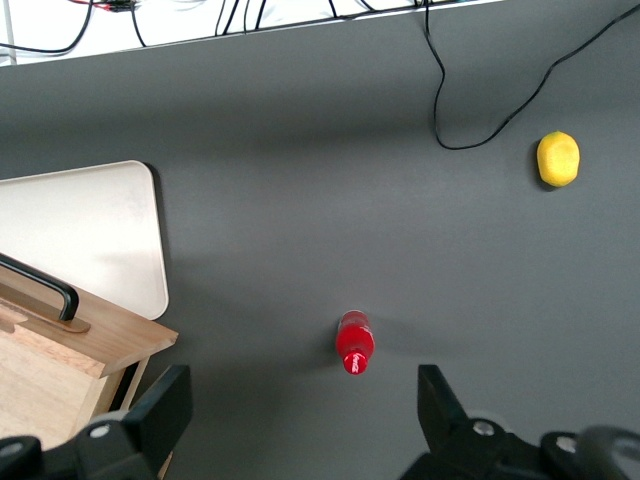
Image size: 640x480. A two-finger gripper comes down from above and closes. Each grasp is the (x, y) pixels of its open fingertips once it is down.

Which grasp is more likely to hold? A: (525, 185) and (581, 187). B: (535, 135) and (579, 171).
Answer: B

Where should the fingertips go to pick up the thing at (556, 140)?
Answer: [[546, 133], [560, 189]]

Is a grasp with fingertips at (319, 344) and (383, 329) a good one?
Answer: No

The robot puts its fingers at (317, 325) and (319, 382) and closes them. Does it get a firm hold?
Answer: No

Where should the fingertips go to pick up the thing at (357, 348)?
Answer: [[328, 349], [383, 353]]

